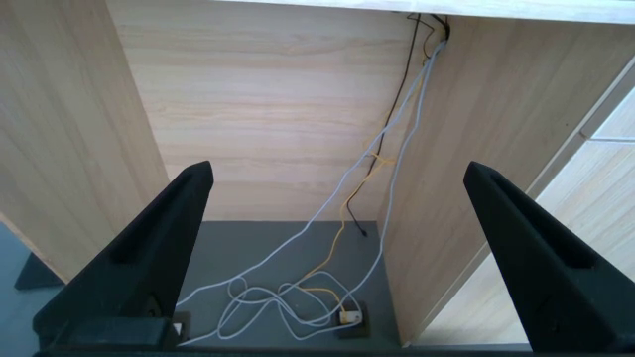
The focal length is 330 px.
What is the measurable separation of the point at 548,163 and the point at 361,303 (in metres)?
0.712

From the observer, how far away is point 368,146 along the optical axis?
955 mm

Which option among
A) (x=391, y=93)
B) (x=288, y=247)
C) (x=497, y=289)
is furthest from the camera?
(x=288, y=247)

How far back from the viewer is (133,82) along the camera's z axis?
2.550 ft

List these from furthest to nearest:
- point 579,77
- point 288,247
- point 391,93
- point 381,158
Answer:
point 288,247, point 381,158, point 391,93, point 579,77

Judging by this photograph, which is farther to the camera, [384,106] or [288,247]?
[288,247]

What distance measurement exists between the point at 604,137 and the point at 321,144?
0.645 m

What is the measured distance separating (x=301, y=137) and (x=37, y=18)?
57.1 centimetres

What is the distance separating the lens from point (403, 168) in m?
0.935

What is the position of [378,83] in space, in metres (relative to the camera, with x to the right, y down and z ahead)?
(0.151, -0.261, 0.812)

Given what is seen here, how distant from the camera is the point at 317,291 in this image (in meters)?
1.033

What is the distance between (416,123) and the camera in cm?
84.7

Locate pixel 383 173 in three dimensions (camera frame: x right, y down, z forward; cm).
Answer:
(20.5, -5.6, 102.9)

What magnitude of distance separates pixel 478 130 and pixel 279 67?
17.68 inches

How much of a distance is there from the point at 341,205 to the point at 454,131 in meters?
0.530

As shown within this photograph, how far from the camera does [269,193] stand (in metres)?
1.085

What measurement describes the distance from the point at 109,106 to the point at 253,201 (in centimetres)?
51.7

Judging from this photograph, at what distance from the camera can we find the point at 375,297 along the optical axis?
1038 millimetres

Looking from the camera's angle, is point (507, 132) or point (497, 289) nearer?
point (507, 132)

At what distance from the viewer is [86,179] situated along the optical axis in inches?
24.37

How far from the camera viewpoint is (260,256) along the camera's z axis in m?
1.091

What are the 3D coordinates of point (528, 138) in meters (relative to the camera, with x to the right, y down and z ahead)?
(0.302, -0.077, 0.479)
